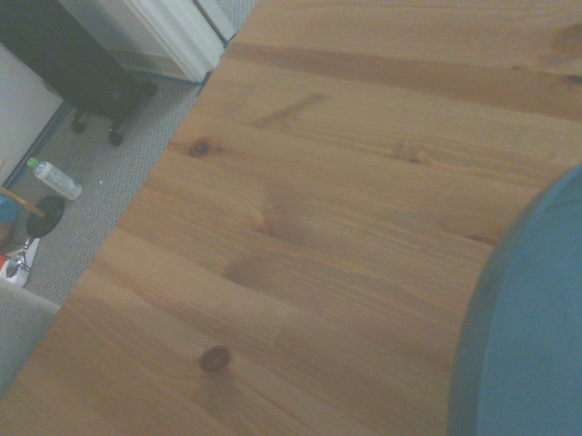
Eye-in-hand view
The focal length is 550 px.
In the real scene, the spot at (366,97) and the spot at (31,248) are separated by sixty-seven inches, point to point.
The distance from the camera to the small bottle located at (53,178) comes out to seventy-two inches.
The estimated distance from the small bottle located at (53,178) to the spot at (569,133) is sixty-eight inches.
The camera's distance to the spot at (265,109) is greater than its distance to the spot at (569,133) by six inches.
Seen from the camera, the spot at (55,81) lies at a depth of seventy-three inches.
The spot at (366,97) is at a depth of nineteen inches.
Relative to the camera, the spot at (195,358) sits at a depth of seventeen inches.
